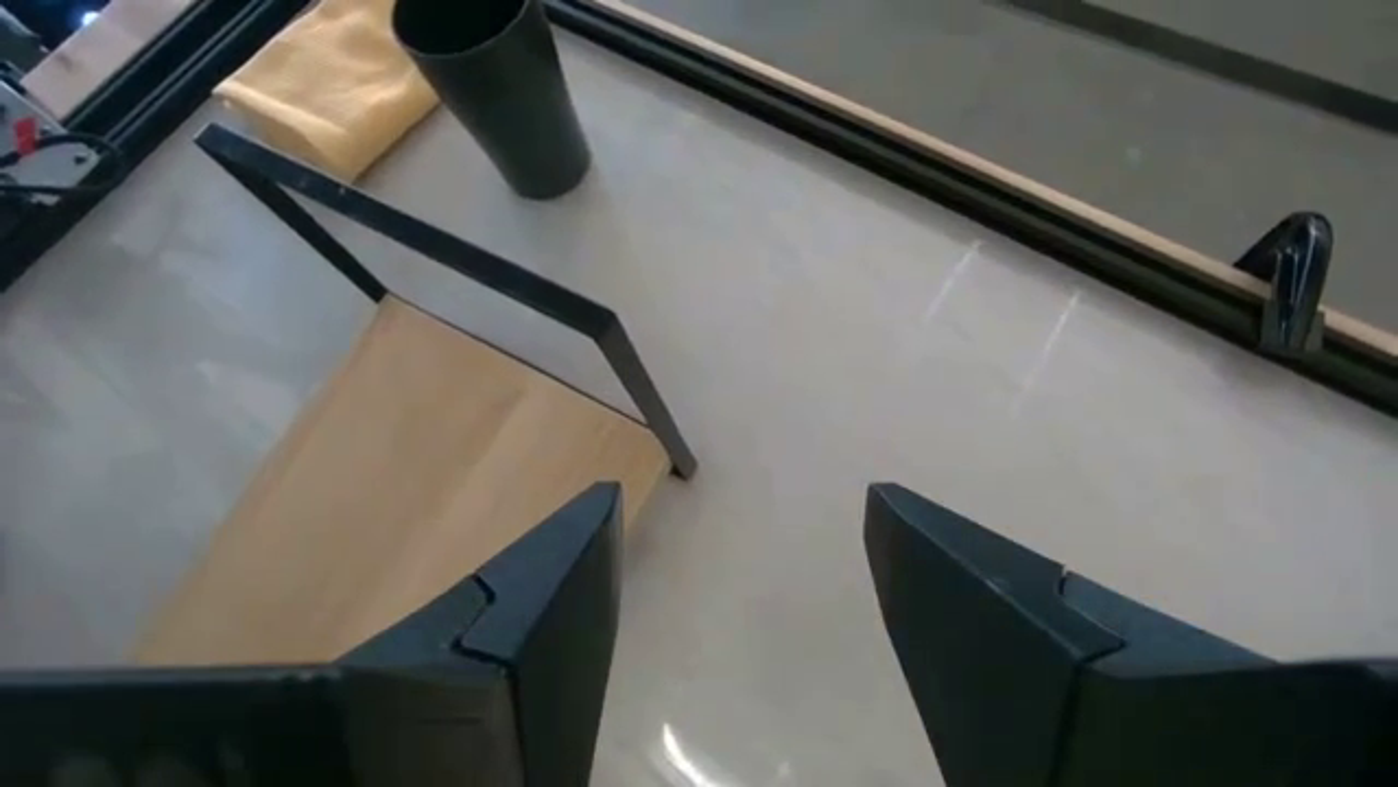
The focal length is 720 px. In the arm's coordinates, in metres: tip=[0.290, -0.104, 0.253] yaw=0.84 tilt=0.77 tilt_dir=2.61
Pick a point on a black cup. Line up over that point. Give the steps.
Black cup: at (512, 123)
Going straight down, the gripper lands at: (820, 634)
Gap right in the image ≈ -0.152 m
Gap up in the image ≈ 0.269 m
Image right, in the arm's axes = (cos(yaw), sin(yaw)) = (cos(0.84), sin(0.84)) = (0.667, 0.745)
Image up, in the arm's axes = (-sin(yaw), cos(yaw)) = (-0.745, 0.667)
Move = gap right · image right + gap up · image up = -0.152 · (0.667, 0.745) + 0.269 · (-0.745, 0.667) = (-0.302, 0.066) m
Goal = tip + move = (0.290, -0.104) + (-0.302, 0.066) = (-0.012, -0.038) m
Distance to move = √((-0.302)² + 0.066²) = 0.309 m
Lined up to begin with (within 0.02 m)? 0.309 ≥ 0.02, so no
